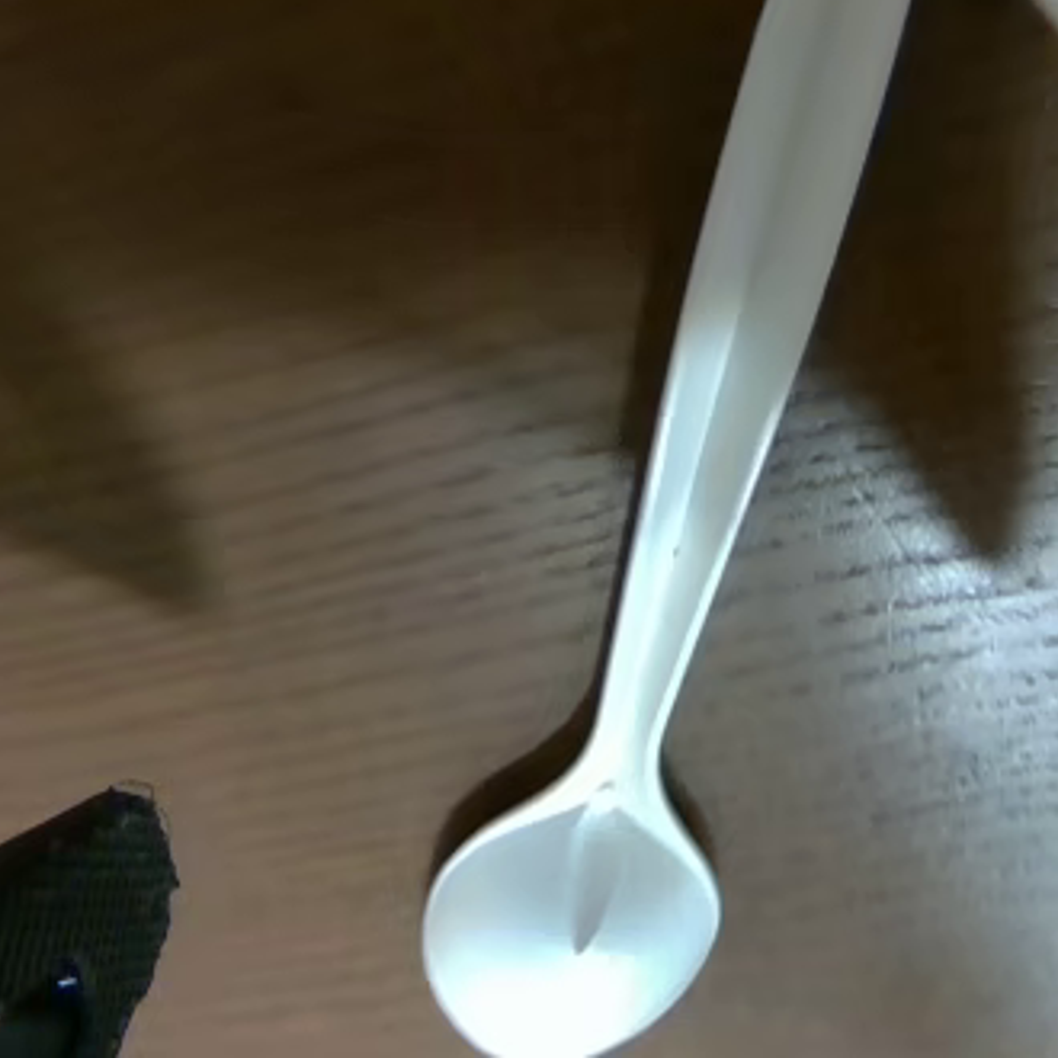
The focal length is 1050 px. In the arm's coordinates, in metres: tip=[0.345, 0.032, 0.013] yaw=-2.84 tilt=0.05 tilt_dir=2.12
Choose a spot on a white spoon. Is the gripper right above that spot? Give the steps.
White spoon: at (575, 899)
Spot straight below the gripper: (631, 681)
Offset right in the picture ≈ -0.006 m
Offset up in the picture ≈ -0.029 m
Picture right, in the arm's axes = (cos(yaw), sin(yaw)) = (cos(-2.84), sin(-2.84)) = (-0.955, -0.297)
Picture up, in the arm's axes = (-sin(yaw), cos(yaw)) = (0.297, -0.955)
Move = offset right × picture right + offset up × picture up = -0.006 × (-0.955, -0.297) + (-0.029) × (0.297, -0.955) = (-0.003, 0.029) m
Target = tip + move = (0.345, 0.032) + (-0.003, 0.029) = (0.342, 0.061) m
Length of the move = √((-0.003)² + 0.029²) = 0.029 m
Lined up (within 0.02 m)? 0.029 ≥ 0.02, so no
